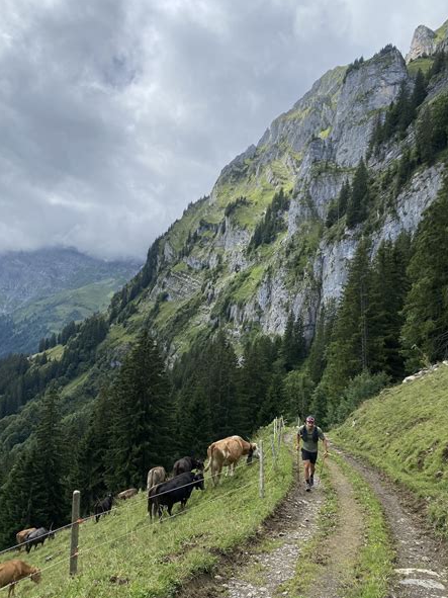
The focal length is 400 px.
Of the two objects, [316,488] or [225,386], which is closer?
[316,488]

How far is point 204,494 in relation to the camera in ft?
64.6

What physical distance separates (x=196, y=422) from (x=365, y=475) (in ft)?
122

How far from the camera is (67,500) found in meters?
50.4

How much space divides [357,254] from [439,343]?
20.8 metres

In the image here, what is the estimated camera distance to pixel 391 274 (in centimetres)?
5137

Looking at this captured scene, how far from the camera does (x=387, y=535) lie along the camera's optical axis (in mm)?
11511

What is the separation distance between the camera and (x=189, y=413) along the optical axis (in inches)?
2163

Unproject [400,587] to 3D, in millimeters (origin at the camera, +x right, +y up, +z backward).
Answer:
(3646, -5947, -8185)

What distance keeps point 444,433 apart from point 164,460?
3038 cm

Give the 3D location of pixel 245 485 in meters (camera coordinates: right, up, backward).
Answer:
(0.99, -8.72, -18.53)

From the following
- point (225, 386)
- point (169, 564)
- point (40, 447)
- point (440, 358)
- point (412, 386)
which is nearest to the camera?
point (169, 564)

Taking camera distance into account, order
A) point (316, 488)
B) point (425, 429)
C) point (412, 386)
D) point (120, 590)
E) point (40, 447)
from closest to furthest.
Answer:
point (120, 590), point (316, 488), point (425, 429), point (412, 386), point (40, 447)

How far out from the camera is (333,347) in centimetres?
5198

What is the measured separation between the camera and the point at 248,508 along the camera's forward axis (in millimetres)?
14129

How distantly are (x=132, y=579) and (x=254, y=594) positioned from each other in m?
2.43

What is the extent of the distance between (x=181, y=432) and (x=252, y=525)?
44.6 meters

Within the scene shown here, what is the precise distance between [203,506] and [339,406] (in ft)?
92.6

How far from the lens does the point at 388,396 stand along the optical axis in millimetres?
31756

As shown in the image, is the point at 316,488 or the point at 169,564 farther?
the point at 316,488

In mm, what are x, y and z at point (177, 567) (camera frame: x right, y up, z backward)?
(-981, -5651, -8324)

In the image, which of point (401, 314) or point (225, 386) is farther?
point (225, 386)

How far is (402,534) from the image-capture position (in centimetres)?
1184
